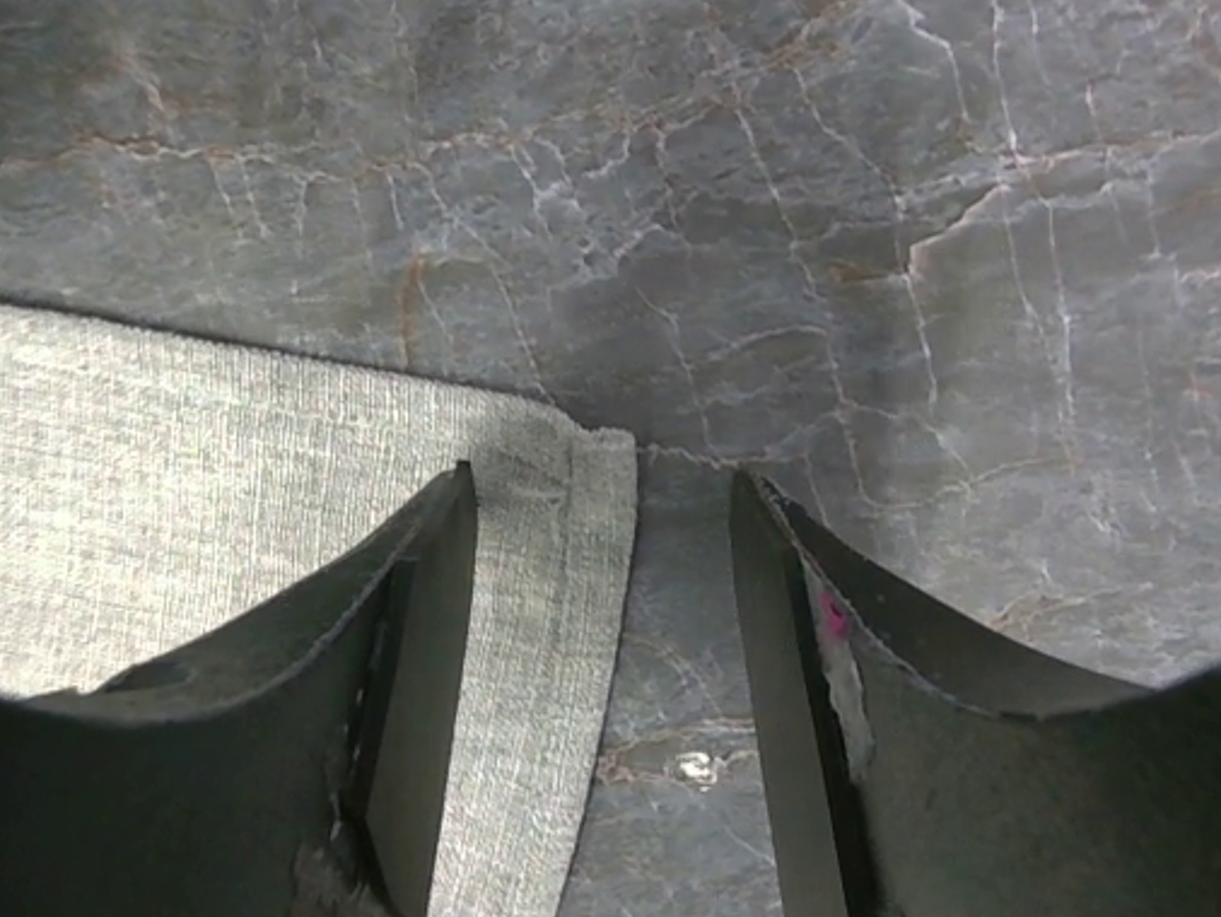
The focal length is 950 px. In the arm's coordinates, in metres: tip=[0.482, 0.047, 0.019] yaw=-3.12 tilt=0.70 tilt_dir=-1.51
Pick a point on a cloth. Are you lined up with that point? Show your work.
Cloth: at (78, 493)
Going straight down, the gripper lands at: (602, 485)
Gap right in the picture ≈ -0.089 m
Gap up in the picture ≈ -0.002 m
Picture right, in the arm's axes = (cos(yaw), sin(yaw)) = (cos(-3.12), sin(-3.12)) = (-1.000, -0.022)
Picture up, in the arm's axes = (-sin(yaw), cos(yaw)) = (0.022, -1.000)
Move = gap right × picture right + gap up × picture up = -0.089 × (-1.000, -0.022) + (-0.002) × (0.022, -1.000) = (0.089, 0.004) m
New position = tip + move = (0.482, 0.047) + (0.089, 0.004) = (0.571, 0.051) m
Length of the move = √(0.089² + 0.004²) = 0.089 m
Lined up (within 0.02 m)? 0.089 ≥ 0.02, so no
